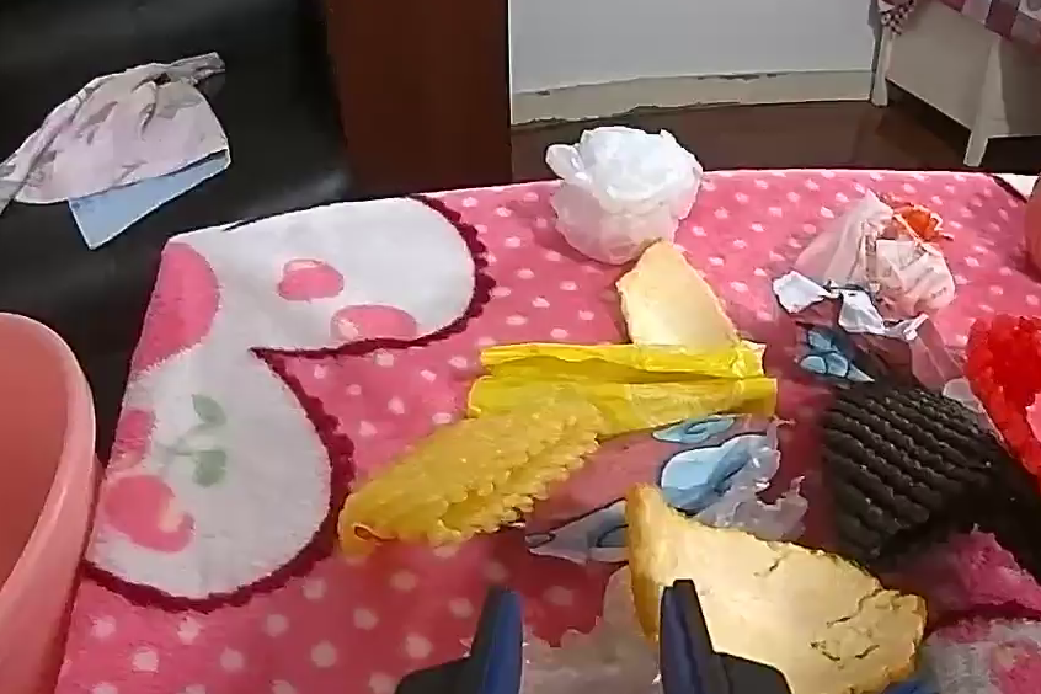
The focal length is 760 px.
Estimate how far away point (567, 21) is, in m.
1.454
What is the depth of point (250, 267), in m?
0.317
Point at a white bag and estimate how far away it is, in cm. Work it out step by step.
Location: (630, 183)
Opposite edges: (616, 127), (639, 253)
Size in pixels = sqrt((639 - 616)**2 + (253 - 127)**2) = 128 px
Real size ~ 5.2 cm
Distance from the camera = focal length * real size / size in pixels = 760 * 5.2 / 128 = 30.9 cm
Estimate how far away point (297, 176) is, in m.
0.709
